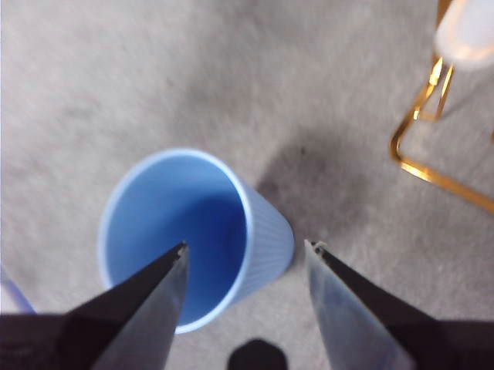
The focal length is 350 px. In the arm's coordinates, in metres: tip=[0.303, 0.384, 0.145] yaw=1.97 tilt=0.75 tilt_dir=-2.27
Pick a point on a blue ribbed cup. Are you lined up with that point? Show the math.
Blue ribbed cup: at (181, 196)
Where the gripper would land if lowered vertically: (324, 275)
Gap right in the image ~ -0.065 m
Gap up in the image ~ 0.042 m
Image right, in the arm's axes = (cos(yaw), sin(yaw)) = (cos(1.97), sin(1.97)) = (-0.389, 0.921)
Image up, in the arm's axes = (-sin(yaw), cos(yaw)) = (-0.921, -0.389)
Move = gap right * image right + gap up * image up = -0.065 * (-0.389, 0.921) + 0.042 * (-0.921, -0.389) = (-0.013, -0.076) m
New position = tip + move = (0.303, 0.384) + (-0.013, -0.076) = (0.290, 0.308) m
Length of the move = sqrt((-0.013)**2 + (-0.076)**2) = 0.077 m
Lined up (within 0.02 m)? 0.077 >= 0.02, so no
